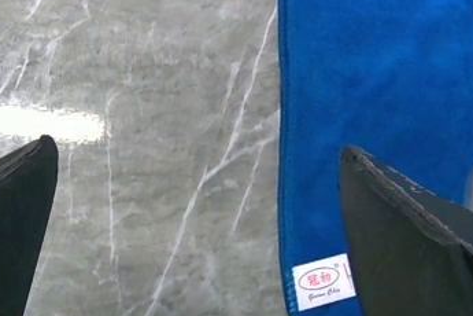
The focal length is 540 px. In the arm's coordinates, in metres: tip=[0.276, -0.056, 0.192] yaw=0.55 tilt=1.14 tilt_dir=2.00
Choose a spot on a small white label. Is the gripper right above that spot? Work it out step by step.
Small white label: pixel (324, 280)
Where the gripper would land: (131, 192)
Offset right in the picture ≈ 0.121 m
Offset up in the picture ≈ -0.052 m
Picture right, in the arm's axes = (cos(yaw), sin(yaw)) = (cos(0.55), sin(0.55)) = (0.853, 0.523)
Picture up, in the arm's axes = (-sin(yaw), cos(yaw)) = (-0.523, 0.853)
Move = offset right × picture right + offset up × picture up = 0.121 × (0.853, 0.523) + (-0.052) × (-0.523, 0.853) = (0.130, 0.019) m
New position = tip + move = (0.276, -0.056) + (0.130, 0.019) = (0.406, -0.037) m
Length of the move = √(0.130² + 0.019²) = 0.131 m
Lined up (within 0.02 m)? 0.131 ≥ 0.02, so no
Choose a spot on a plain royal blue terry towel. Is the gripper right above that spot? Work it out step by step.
Plain royal blue terry towel: pixel (436, 47)
Where the gripper would land: (131, 192)
Offset right in the picture ≈ 0.209 m
Offset up in the picture ≈ 0.106 m
Picture right, in the arm's axes = (cos(yaw), sin(yaw)) = (cos(0.55), sin(0.55)) = (0.853, 0.523)
Picture up, in the arm's axes = (-sin(yaw), cos(yaw)) = (-0.523, 0.853)
Move = offset right × picture right + offset up × picture up = 0.209 × (0.853, 0.523) + 0.106 × (-0.523, 0.853) = (0.123, 0.200) m
New position = tip + move = (0.276, -0.056) + (0.123, 0.200) = (0.399, 0.144) m
Length of the move = √(0.123² + 0.200²) = 0.235 m
Lined up (within 0.02 m)? 0.235 ≥ 0.02, so no
